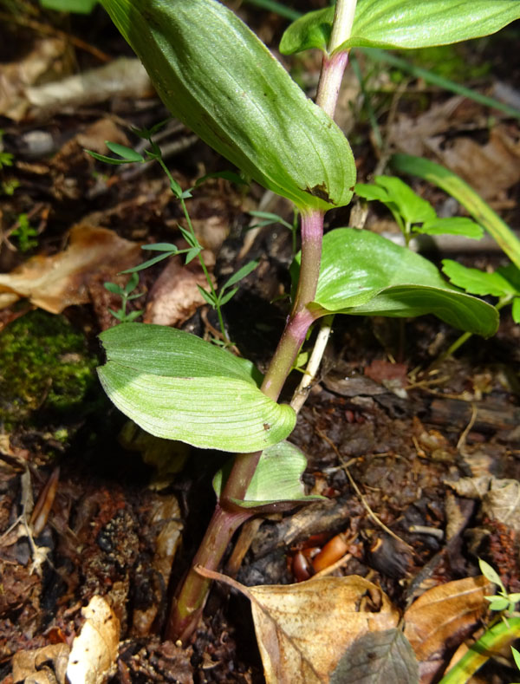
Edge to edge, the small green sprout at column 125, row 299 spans 1.3 cm.
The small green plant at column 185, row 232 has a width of 4.6 cm.
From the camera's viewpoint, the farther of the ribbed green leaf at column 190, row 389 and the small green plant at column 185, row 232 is the small green plant.
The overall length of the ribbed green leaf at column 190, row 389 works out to 4.8 cm.
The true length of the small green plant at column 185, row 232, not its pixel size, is 6.5 cm.
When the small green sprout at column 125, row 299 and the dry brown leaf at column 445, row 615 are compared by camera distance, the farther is the small green sprout.
